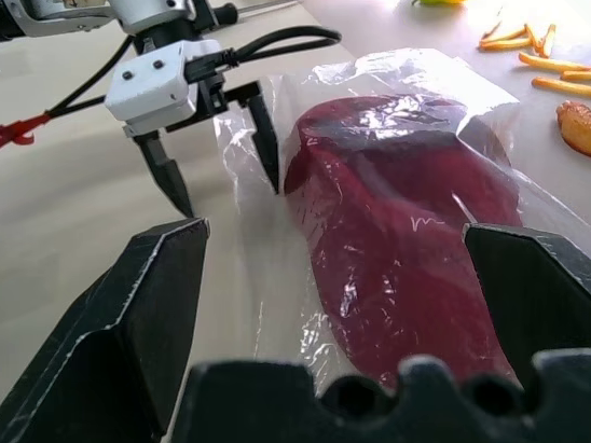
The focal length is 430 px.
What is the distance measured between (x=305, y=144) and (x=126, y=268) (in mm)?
231

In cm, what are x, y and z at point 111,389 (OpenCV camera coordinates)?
(-2.6, 2.4, 6.1)

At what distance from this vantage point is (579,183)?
13.16 inches

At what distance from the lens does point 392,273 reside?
22.7cm

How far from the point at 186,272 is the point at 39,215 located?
299 mm

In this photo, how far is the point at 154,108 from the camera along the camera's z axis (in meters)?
0.232

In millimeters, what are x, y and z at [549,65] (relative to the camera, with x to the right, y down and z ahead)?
(273, -168, 441)

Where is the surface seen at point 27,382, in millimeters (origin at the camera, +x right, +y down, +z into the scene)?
(-34, 20, 54)

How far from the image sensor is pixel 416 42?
46.3 cm

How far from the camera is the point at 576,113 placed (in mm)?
372

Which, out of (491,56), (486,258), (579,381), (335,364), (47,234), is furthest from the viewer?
(491,56)

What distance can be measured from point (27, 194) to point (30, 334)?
0.127m

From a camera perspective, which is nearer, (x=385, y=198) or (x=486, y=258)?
(x=486, y=258)

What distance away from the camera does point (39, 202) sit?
1.095 feet

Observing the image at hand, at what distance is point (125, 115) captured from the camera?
23.4 cm

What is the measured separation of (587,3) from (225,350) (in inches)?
24.69

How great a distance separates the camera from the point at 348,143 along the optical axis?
0.908ft

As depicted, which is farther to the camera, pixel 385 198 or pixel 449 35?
pixel 449 35

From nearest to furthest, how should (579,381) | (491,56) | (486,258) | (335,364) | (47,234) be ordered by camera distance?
(579,381) < (486,258) < (335,364) < (47,234) < (491,56)

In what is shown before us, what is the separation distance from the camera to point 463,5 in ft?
1.750

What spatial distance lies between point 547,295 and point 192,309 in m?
0.065

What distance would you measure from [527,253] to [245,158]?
290mm

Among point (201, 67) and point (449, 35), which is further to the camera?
point (449, 35)
